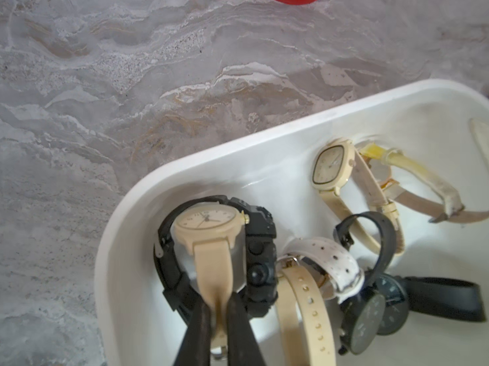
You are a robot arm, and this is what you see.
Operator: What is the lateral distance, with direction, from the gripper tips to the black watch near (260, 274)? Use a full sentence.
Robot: The lateral offset of the black watch near (260, 274) from the gripper fingertips is 19 mm right.
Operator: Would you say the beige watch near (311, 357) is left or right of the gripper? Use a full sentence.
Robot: The beige watch near (311, 357) is positioned to the gripper's right.
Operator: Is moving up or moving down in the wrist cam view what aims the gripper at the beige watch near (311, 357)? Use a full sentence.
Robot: In the wrist camera image, pointing straight at the beige watch near (311, 357) requires the gripper to move down.
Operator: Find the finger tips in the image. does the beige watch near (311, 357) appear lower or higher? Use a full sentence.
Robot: In the image, the beige watch near (311, 357) appears lower than the finger tips.
